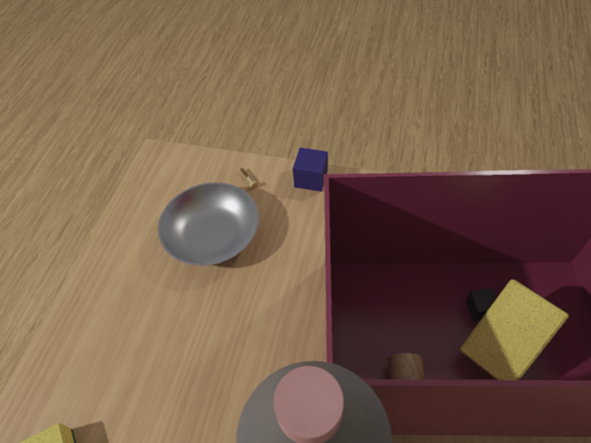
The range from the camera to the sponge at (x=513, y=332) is 47.5 cm.
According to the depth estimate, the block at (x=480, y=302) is 52.9 cm from the camera.
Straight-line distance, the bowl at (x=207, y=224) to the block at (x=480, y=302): 35.0 cm.
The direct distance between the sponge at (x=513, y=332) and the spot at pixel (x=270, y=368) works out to 25.5 cm.
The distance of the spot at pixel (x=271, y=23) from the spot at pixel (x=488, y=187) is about 187.7 cm.
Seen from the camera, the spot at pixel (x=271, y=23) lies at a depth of 211.9 cm.
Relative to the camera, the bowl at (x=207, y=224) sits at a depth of 64.1 cm.
